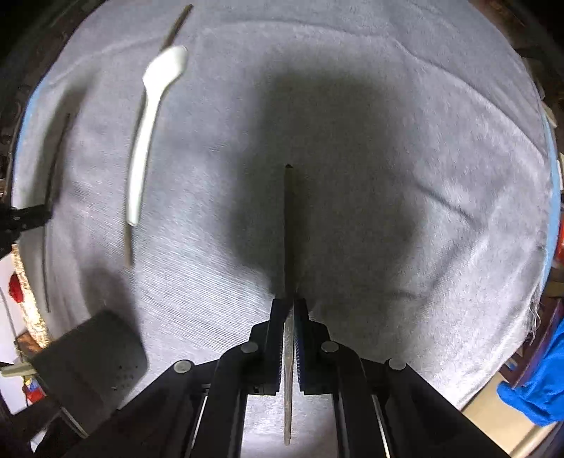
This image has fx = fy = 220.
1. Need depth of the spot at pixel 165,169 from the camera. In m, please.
It's roughly 0.12 metres from the lens.
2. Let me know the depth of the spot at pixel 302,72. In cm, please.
Close to 10 centimetres.
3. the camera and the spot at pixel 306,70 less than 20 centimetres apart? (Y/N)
Y
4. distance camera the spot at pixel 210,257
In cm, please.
Its depth is about 13 centimetres.
